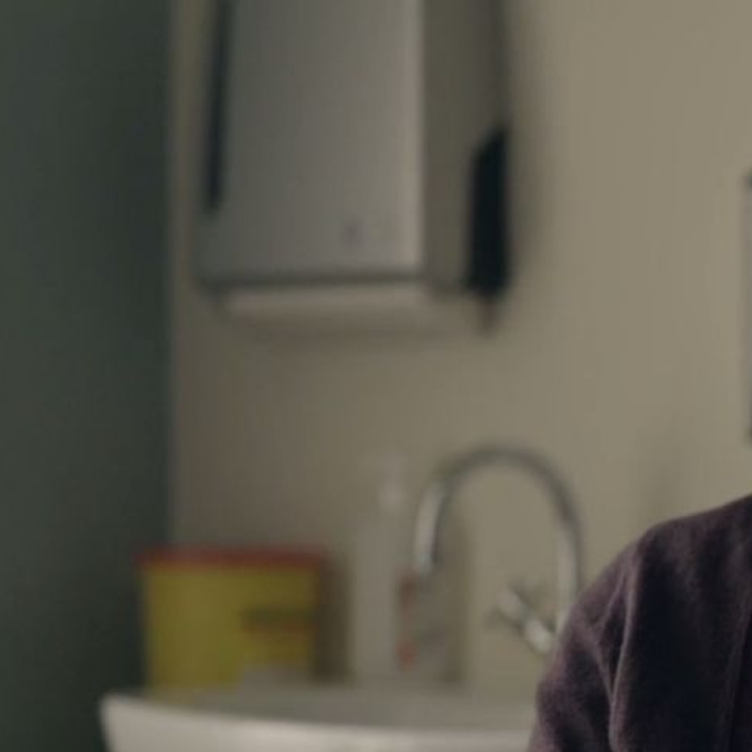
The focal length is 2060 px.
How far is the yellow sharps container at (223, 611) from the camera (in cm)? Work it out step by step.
Opposite edges: (141, 605), (323, 605)
True span: about 20.4 cm
Span in the image = 323 - 141 = 182 px
Distance = focal length * true span / span in the image = 2060 * 20.4 / 182 = 230.9 cm
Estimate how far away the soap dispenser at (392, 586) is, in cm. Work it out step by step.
Opposite edges: (400, 454), (400, 681)
True span: about 24.9 cm
Span in the image = 681 - 454 = 227 px
Distance = focal length * true span / span in the image = 2060 * 24.9 / 227 = 226.0 cm
